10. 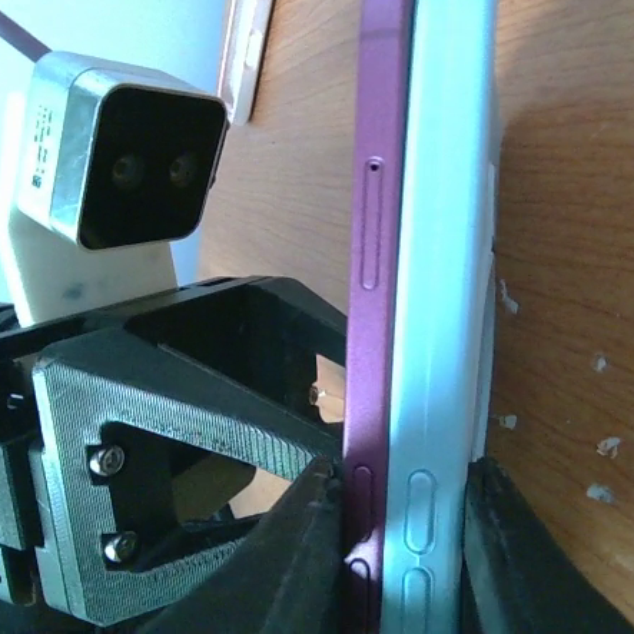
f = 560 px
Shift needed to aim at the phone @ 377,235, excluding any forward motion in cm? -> 0.4 centimetres to the left; 4.2 centimetres up
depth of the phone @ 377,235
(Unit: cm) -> approximately 8.1 centimetres
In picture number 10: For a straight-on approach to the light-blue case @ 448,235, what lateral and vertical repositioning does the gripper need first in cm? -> 0.6 centimetres to the right; 4.4 centimetres up
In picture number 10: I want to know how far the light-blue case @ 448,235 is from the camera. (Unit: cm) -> approximately 7.8 centimetres
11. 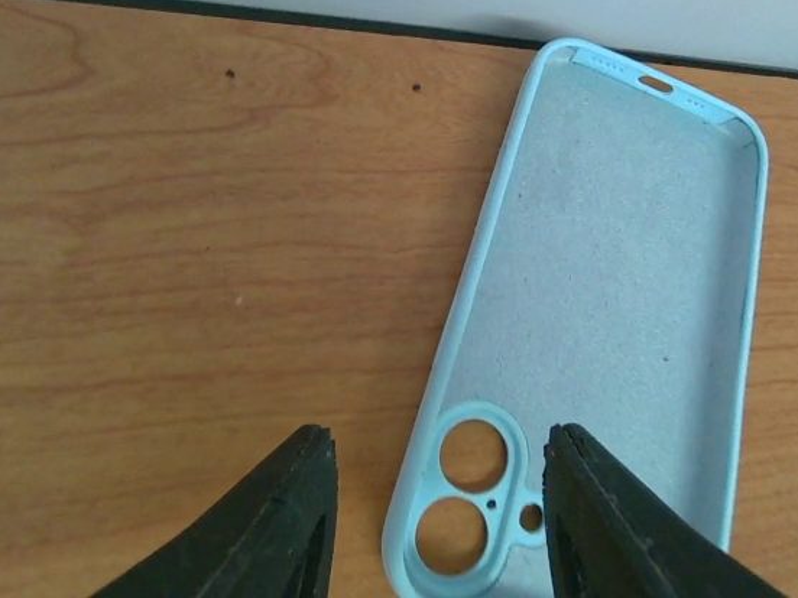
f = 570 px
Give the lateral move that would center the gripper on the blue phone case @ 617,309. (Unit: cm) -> 4.6 centimetres to the right
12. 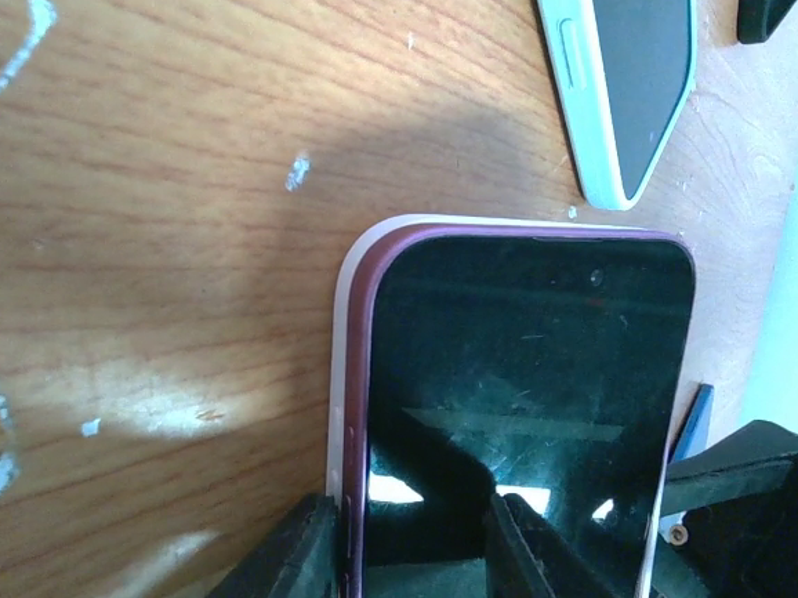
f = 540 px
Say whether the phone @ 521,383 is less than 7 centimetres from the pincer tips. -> yes
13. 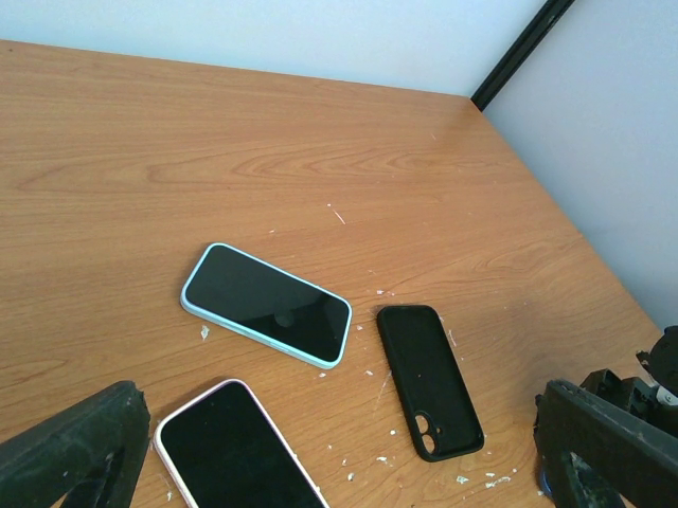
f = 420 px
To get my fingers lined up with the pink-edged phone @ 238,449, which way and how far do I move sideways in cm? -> 7.2 centimetres to the left
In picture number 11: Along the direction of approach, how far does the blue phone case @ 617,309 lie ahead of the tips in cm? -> approximately 5.6 centimetres
